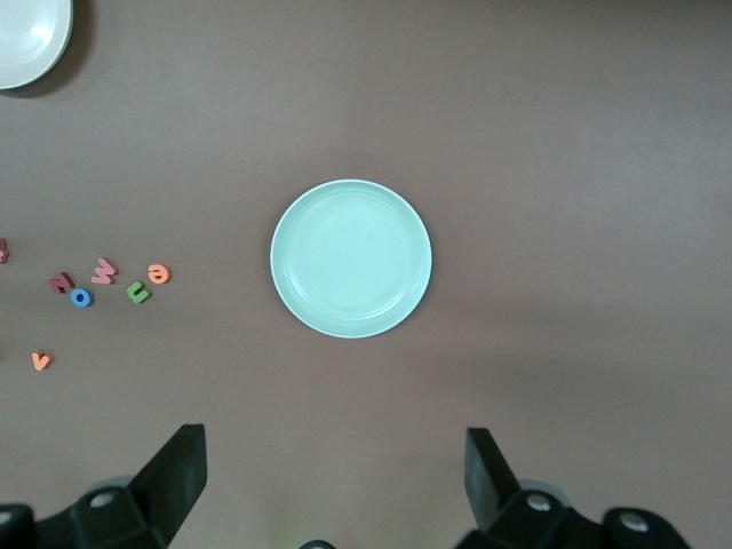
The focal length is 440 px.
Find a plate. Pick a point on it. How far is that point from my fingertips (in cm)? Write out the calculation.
Where the fingertips would meet: at (339, 437), depth ≈ 16.4 cm
Plate: at (351, 252), depth ≈ 56.4 cm
Ahead = object depth - fingertip depth = 56.4 - 16.4 = 40.0 cm
Right of the fingertips ≈ -1.1 cm
Down from the fingertips ≈ -9.0 cm
Total distance = √(ahead² + right² + down²) = √(40.0² + (-1.1)² + (-9.0)²) = 41.0 cm
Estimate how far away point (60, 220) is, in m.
0.569
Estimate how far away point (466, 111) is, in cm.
52.9
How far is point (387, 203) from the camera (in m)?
0.541
